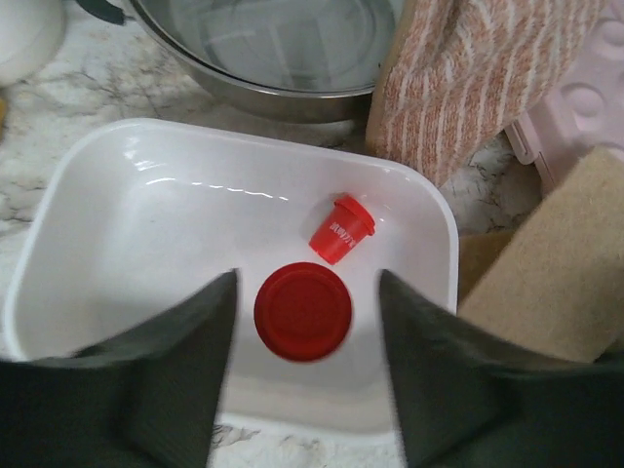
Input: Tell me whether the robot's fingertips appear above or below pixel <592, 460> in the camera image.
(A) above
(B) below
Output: (A)
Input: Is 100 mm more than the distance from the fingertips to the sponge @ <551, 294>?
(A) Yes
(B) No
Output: (B)
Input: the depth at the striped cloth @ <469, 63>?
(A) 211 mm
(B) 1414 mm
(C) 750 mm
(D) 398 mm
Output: (A)
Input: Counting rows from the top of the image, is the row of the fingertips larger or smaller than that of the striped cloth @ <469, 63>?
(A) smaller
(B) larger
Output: (B)
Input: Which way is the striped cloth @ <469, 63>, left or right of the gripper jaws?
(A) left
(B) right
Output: (B)
